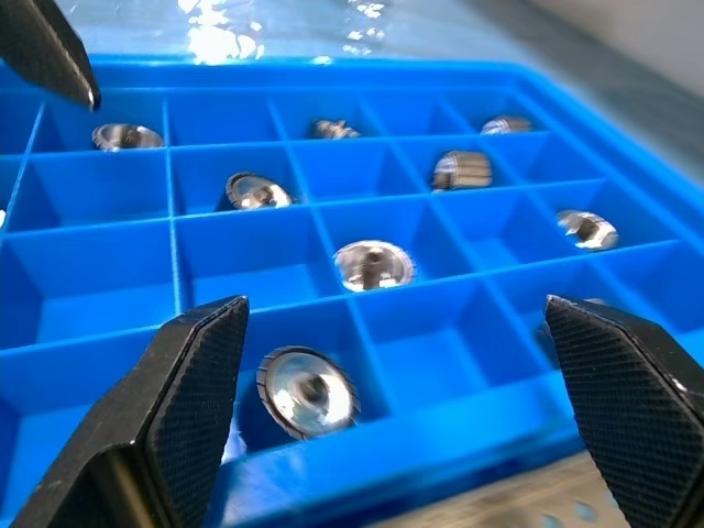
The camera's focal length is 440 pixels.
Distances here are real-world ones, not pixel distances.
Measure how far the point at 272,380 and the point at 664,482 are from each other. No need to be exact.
About 10 centimeters apart.

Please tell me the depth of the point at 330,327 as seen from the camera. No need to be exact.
The camera is 15 centimeters from the point at 330,327.

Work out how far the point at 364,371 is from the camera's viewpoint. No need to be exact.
Looks like 14 centimeters.

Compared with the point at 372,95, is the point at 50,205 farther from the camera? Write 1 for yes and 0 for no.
0

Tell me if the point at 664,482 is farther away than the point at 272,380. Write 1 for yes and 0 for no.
0

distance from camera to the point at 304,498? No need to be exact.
9 centimeters or so.

